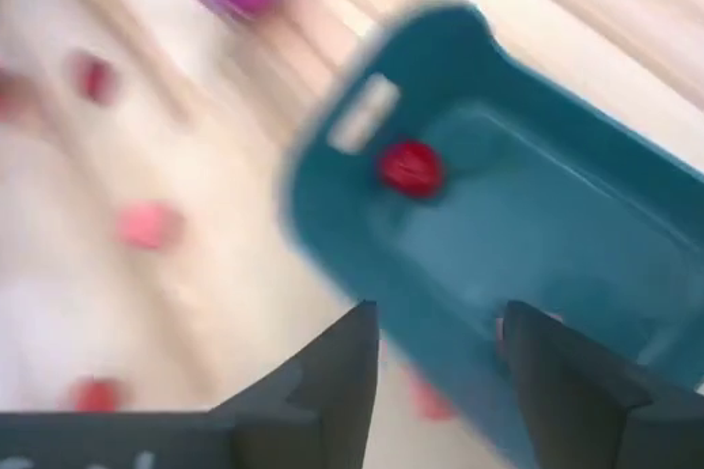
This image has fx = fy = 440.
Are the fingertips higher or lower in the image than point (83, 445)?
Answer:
higher
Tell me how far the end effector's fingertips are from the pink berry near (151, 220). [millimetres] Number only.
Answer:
212
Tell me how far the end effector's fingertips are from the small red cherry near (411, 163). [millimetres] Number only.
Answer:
98
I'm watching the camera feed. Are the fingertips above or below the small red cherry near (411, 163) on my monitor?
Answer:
below
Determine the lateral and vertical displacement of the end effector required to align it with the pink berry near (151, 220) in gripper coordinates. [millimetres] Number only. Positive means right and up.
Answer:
-156, -22
